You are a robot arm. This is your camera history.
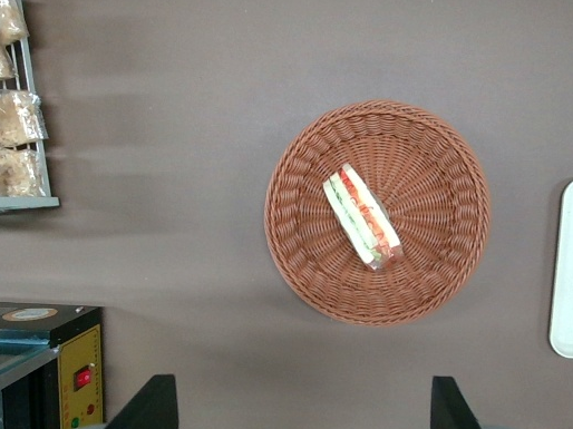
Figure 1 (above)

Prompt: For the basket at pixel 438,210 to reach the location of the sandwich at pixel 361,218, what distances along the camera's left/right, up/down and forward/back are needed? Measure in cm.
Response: Left: 11.1 cm, then down: 1.7 cm, then back: 7.9 cm.

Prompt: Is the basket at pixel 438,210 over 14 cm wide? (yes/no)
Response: Yes.

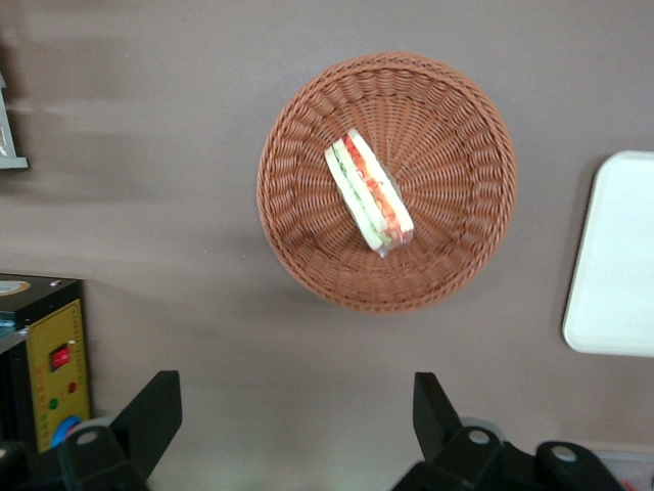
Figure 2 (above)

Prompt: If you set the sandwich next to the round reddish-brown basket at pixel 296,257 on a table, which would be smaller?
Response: The sandwich.

